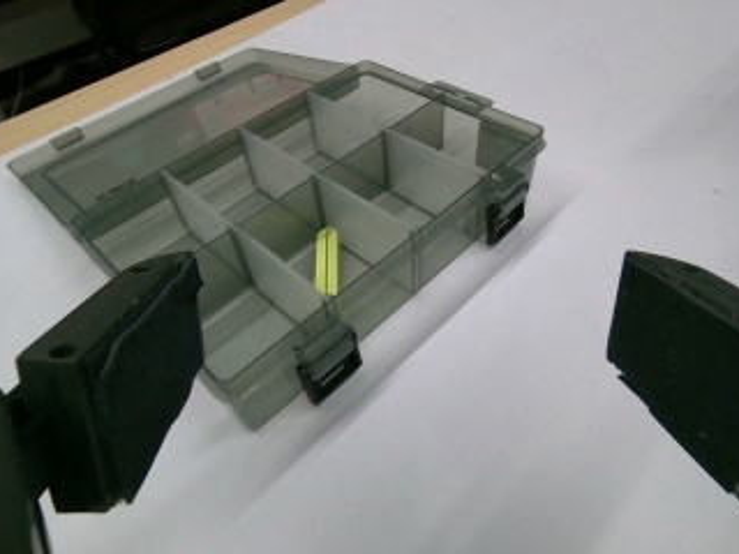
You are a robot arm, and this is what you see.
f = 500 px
The thin yellow-green stick near (324, 259) is at a depth of 0.239m.
The camera sees the spot at (622, 42) at a depth of 0.395m.
Going straight from the thin yellow-green stick near (324, 259) to the spot at (594, 377) covers 0.128m.
Looking through the camera, the spot at (626, 502) is about 0.169m away.
Along the camera's viewing axis, the spot at (88, 153) is 0.328m out.
Looking at the spot at (294, 165) and the spot at (148, 105), the camera sits closer to the spot at (294, 165).
The actual distance between the spot at (294, 165) and the spot at (622, 42) is close to 0.310m.
The spot at (135, 328) lies at roughly 0.075m from the camera.
